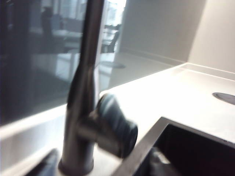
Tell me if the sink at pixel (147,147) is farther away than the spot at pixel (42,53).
Yes

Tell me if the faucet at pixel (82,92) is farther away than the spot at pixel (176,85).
No

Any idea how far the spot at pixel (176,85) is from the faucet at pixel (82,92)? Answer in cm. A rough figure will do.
68 centimetres

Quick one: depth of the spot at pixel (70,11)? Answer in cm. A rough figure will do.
25 centimetres

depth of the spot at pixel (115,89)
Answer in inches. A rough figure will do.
17 inches

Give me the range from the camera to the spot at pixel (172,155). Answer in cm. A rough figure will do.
39 centimetres

